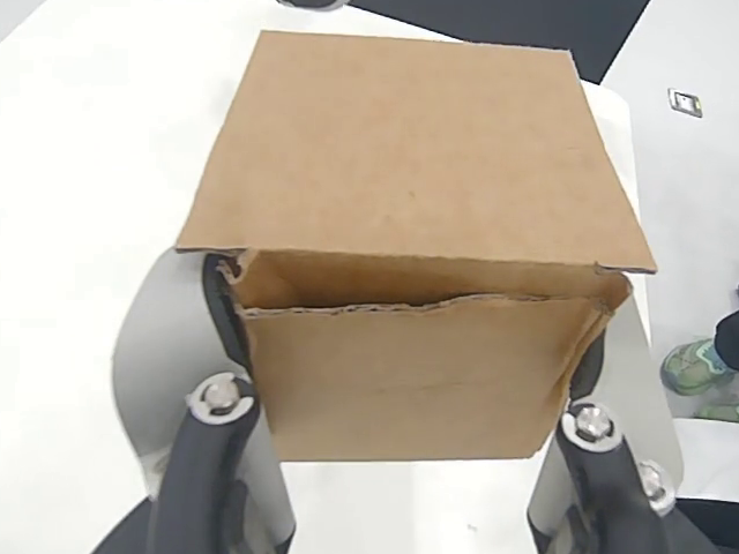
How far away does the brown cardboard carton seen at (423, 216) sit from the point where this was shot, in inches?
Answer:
3.9 in.
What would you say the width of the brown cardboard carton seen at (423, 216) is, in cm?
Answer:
8.3 cm.
